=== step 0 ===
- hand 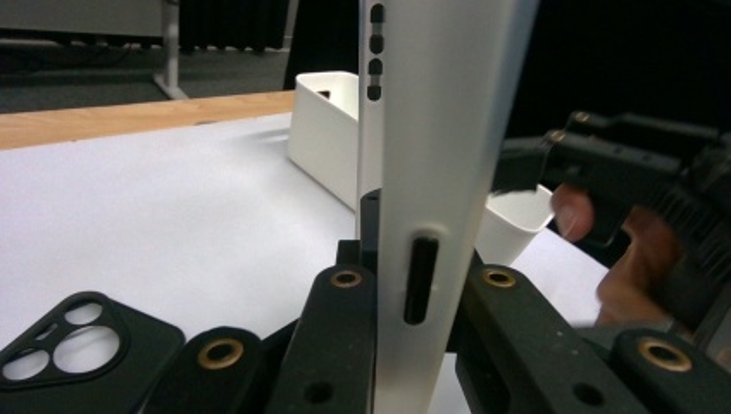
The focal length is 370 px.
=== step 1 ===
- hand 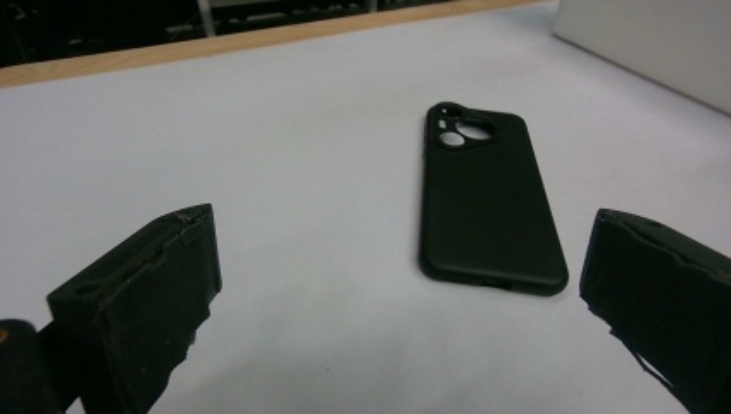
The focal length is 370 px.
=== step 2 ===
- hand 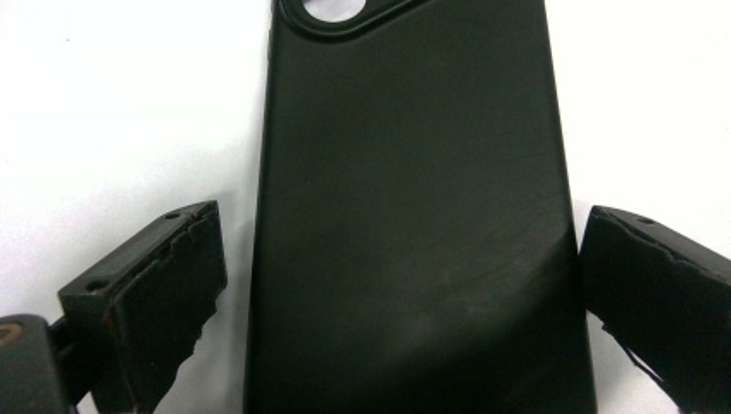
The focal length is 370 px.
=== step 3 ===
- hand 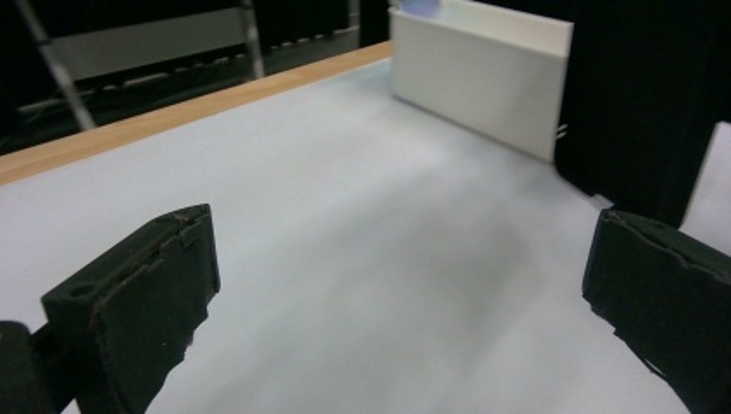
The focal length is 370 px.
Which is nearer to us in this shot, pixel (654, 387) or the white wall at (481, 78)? pixel (654, 387)
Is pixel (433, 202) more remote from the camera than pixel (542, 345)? yes
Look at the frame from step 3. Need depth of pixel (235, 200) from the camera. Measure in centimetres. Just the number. 29.3
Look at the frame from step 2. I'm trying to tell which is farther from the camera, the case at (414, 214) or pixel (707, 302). case at (414, 214)
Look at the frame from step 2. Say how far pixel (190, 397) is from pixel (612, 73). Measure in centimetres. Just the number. 17.5
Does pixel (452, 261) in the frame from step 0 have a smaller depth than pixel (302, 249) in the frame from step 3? yes
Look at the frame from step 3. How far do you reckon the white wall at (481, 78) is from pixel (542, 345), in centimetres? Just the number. 24.0
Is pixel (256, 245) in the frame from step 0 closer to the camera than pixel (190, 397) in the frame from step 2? no
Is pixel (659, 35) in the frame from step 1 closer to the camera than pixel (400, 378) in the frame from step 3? no
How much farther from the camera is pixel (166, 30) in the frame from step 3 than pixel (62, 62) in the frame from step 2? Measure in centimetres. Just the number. 133.1
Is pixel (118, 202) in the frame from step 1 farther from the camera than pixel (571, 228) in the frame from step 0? yes
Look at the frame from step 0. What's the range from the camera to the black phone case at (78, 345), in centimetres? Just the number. 20.4
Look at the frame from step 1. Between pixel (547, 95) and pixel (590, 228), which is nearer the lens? pixel (590, 228)
